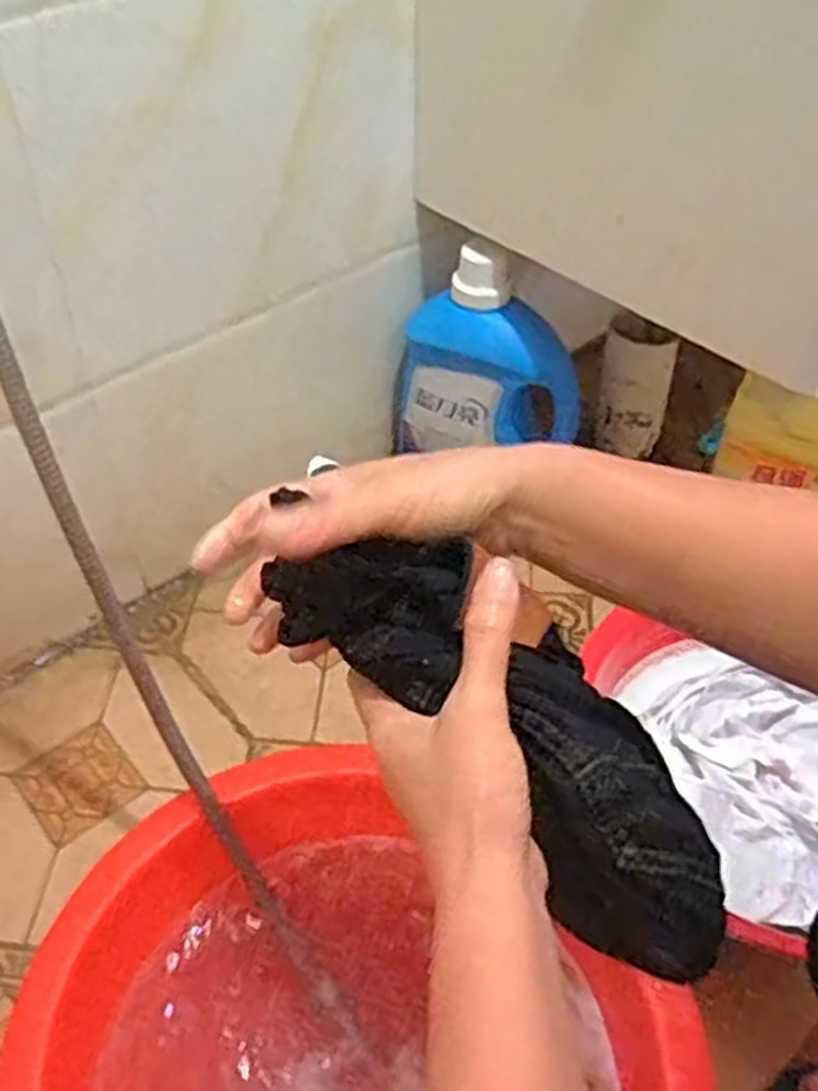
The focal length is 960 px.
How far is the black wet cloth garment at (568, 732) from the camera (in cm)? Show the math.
Edges: (279, 559), (697, 981)
Real size: about 25.7 cm
Apparent size = sqrt((697 - 279)^2 + (981 - 559)^2) = 594 px
Depth = focal length * real size / apparent size = 960 * 25.7 / 594 = 41.5 cm
